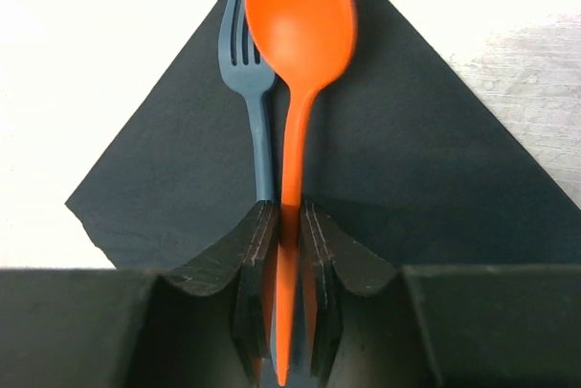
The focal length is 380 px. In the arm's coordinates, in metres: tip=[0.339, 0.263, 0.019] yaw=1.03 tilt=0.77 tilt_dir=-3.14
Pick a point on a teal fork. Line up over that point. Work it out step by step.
Teal fork: at (245, 53)
Spot straight below the gripper: (294, 195)
Offset right in the image ≈ -0.015 m
Offset up in the image ≈ 0.058 m
Image right, in the arm's axes = (cos(yaw), sin(yaw)) = (cos(1.03), sin(1.03)) = (0.515, 0.857)
Image up, in the arm's axes = (-sin(yaw), cos(yaw)) = (-0.857, 0.515)
Move = offset right · image right + offset up · image up = -0.015 · (0.515, 0.857) + 0.058 · (-0.857, 0.515) = (-0.057, 0.017) m
Target = tip + move = (0.339, 0.263) + (-0.057, 0.017) = (0.282, 0.280) m
Distance to move = √((-0.057)² + 0.017²) = 0.059 m
Already lined up (within 0.02 m)? 0.059 ≥ 0.02, so no
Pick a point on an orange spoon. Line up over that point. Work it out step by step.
Orange spoon: at (301, 14)
Spot straight below the gripper: (294, 195)
Offset right in the image ≈ 0.013 m
Offset up in the image ≈ 0.068 m
Image right, in the arm's axes = (cos(yaw), sin(yaw)) = (cos(1.03), sin(1.03)) = (0.515, 0.857)
Image up, in the arm's axes = (-sin(yaw), cos(yaw)) = (-0.857, 0.515)
Move = offset right · image right + offset up · image up = 0.013 · (0.515, 0.857) + 0.068 · (-0.857, 0.515) = (-0.052, 0.046) m
Target = tip + move = (0.339, 0.263) + (-0.052, 0.046) = (0.287, 0.309) m
Distance to move = √((-0.052)² + 0.046²) = 0.069 m
Already lined up (within 0.02 m)? 0.069 ≥ 0.02, so no
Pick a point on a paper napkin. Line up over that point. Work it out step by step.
Paper napkin: at (420, 153)
Spot straight below the gripper: (294, 195)
Offset right in the image ≈ 0.049 m
Offset up in the image ≈ 0.023 m
Image right, in the arm's axes = (cos(yaw), sin(yaw)) = (cos(1.03), sin(1.03)) = (0.515, 0.857)
Image up, in the arm's axes = (-sin(yaw), cos(yaw)) = (-0.857, 0.515)
Move = offset right · image right + offset up · image up = 0.049 · (0.515, 0.857) + 0.023 · (-0.857, 0.515) = (0.006, 0.054) m
Target = tip + move = (0.339, 0.263) + (0.006, 0.054) = (0.345, 0.317) m
Distance to move = √(0.006² + 0.054²) = 0.054 m
Already lined up (within 0.02 m)? 0.054 ≥ 0.02, so no
